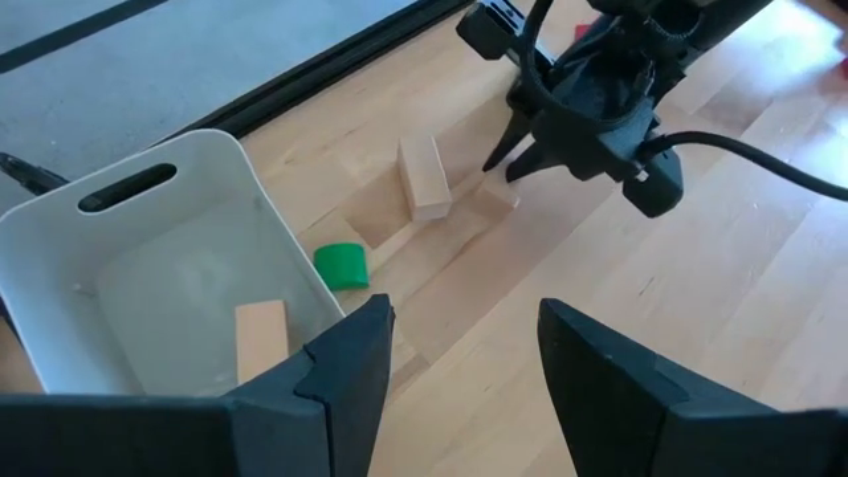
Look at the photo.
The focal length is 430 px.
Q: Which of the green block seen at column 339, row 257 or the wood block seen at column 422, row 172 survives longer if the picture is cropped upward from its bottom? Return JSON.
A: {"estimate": "the wood block"}
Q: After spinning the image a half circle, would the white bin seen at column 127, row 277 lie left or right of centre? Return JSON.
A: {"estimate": "right"}
